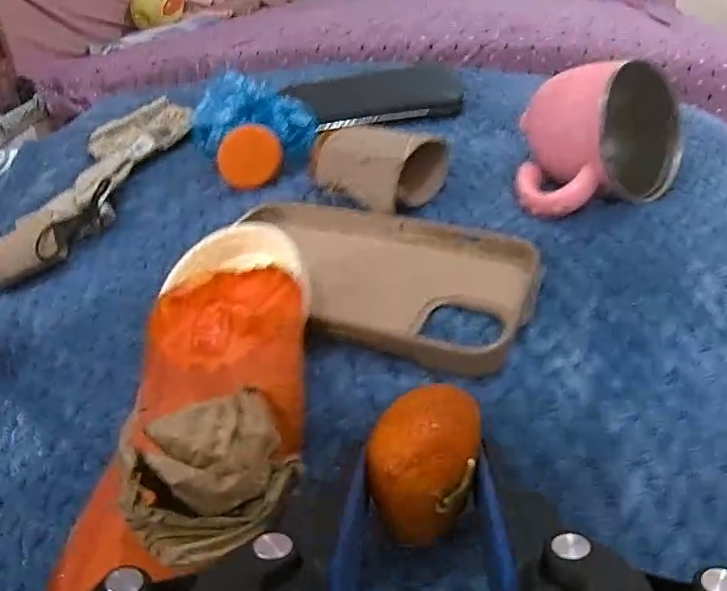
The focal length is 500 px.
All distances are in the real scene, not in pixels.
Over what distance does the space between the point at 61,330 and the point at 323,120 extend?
229 millimetres

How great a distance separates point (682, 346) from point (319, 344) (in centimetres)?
13.3

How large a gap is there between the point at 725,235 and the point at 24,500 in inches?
12.59

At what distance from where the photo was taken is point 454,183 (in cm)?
26.9

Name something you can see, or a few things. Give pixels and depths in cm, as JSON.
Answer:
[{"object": "phone case", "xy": [417, 285], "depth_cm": 20.0}, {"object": "cardboard tube", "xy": [378, 167], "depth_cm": 23.5}, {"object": "orange wrapper", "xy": [224, 343], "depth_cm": 15.5}]

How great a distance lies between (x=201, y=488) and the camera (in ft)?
0.339

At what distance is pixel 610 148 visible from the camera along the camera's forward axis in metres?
0.260

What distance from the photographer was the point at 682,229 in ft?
0.668

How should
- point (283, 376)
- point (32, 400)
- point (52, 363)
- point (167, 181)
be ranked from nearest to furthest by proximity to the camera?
point (283, 376), point (32, 400), point (52, 363), point (167, 181)

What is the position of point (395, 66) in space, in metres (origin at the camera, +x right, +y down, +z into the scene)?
(0.024, -0.204, 0.410)

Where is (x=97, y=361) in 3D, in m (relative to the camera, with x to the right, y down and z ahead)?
(-0.114, 0.026, 0.190)

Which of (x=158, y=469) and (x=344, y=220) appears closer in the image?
(x=158, y=469)

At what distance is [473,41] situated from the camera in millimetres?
871

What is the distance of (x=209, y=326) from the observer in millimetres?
158

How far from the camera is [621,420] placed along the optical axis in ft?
0.442

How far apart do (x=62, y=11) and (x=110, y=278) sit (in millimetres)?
1858

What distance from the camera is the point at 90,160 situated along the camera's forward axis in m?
0.396

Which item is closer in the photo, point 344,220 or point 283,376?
point 283,376
